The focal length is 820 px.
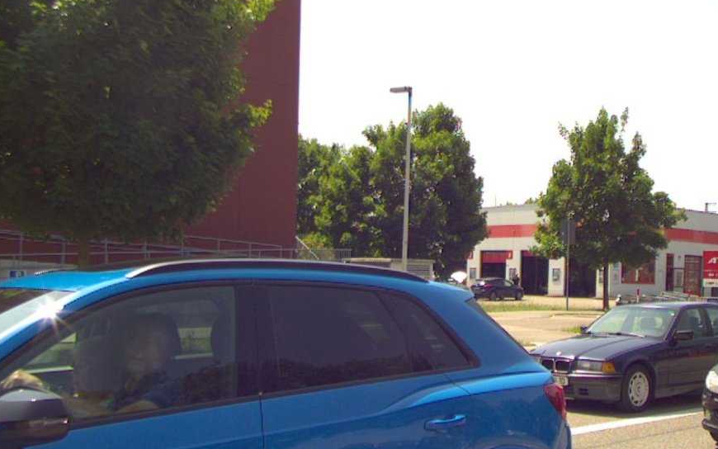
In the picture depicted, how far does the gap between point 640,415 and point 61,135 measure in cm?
836

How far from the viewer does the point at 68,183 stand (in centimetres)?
1185

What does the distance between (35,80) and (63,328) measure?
1016 cm

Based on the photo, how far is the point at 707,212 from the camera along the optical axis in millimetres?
66400

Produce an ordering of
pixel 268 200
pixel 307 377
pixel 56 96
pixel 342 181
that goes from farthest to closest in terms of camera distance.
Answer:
pixel 342 181, pixel 268 200, pixel 56 96, pixel 307 377

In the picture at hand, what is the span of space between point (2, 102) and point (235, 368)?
30.0ft

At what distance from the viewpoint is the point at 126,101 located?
13080 mm

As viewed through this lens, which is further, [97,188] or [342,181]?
[342,181]

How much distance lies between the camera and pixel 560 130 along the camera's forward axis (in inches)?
1384

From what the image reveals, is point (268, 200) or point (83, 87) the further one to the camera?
point (268, 200)

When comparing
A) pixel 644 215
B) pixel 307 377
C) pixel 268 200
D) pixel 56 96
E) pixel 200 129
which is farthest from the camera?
pixel 644 215

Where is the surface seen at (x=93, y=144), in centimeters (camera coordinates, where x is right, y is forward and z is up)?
(-370, 1175, 107)

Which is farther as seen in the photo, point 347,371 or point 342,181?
point 342,181

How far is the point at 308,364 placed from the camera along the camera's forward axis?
402 centimetres

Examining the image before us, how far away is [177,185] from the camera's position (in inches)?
499

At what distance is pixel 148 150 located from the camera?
12.2 m

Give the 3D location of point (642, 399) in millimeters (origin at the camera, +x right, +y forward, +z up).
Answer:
(3553, 10010, -2106)

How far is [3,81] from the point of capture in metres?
11.0

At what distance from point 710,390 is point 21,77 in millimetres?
9206

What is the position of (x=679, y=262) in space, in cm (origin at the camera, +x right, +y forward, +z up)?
(2537, 6372, -285)

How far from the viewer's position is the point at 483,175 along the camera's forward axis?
3839 centimetres

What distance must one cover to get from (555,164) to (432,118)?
685 centimetres

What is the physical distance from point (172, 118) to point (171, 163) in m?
0.72
